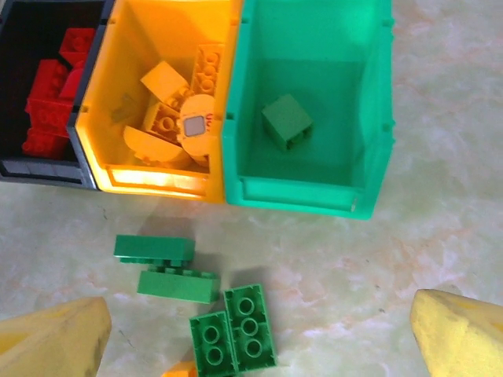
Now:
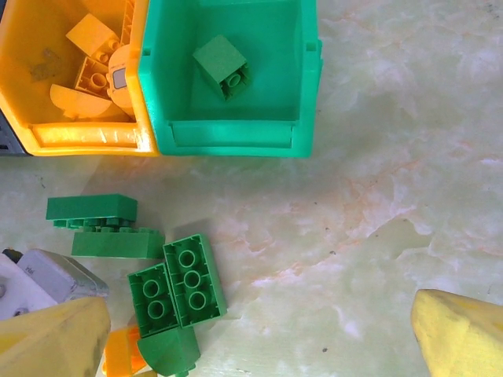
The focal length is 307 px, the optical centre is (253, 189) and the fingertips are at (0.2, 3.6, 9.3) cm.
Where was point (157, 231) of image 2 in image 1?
[214, 274]
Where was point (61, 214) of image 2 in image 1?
[130, 252]
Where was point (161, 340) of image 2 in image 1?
out of view
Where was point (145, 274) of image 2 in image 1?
[206, 319]
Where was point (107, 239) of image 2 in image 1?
[171, 281]
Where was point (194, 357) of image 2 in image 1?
out of view
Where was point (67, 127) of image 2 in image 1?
[142, 171]
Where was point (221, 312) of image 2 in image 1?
[275, 361]
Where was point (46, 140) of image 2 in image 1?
[119, 180]
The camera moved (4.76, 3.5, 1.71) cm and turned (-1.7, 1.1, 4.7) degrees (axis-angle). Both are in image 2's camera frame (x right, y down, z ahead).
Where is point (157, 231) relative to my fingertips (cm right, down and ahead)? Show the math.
Same point in image 1: (214, 274)
Lens distortion: small
Corrected for the turn = (214, 274) rotated by (1.7, -1.1, -4.7) degrees = (215, 268)
Parallax in x = 215 - 157 = 58 px
Pixels from centre = 215 - 253 = -38 px
Depth = (focal length × move right - pixels from centre × move ahead) / parallax = (307 × 4.76 - (-38) × 1.71) / 58 = (1461.32 - (-64.98)) / 58 = 1526.3 / 58 = 26.3 cm
Right of the camera = (x - centre x) × depth / focal length = (157 - 253) × 26.3 / 307 = -8.2 cm
Down from the camera = (y - centre y) × depth / focal length = (231 - 189) × 26.3 / 307 = 3.6 cm
Offset = (right, down, depth) - fingertips = (-8.2, 3.6, 26.3) - (0.2, 3.6, 9.3) = (-8.4, 0.0, 17.0) cm
Between the fingers? no
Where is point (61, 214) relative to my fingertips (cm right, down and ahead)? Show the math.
Same point in image 1: (130, 252)
Lens distortion: small
Corrected for the turn = (130, 252) rotated by (1.7, -1.1, -4.7) degrees = (129, 253)
Parallax in x = 129 - 61 = 68 px
Pixels from centre = 129 - 253 = -124 px
Depth = (focal length × move right - pixels from centre × move ahead) / parallax = (307 × 4.76 - (-124) × 1.71) / 68 = (1461.32 - (-212.04)) / 68 = 1673.36 / 68 = 24.6 cm
Right of the camera ≈ -15.6 cm
Down from the camera ≈ 2.1 cm
Offset = (right, down, depth) - fingertips = (-15.6, 2.1, 24.6) - (0.2, 3.6, 9.3) = (-15.8, -1.5, 15.3) cm
Between the fingers? no
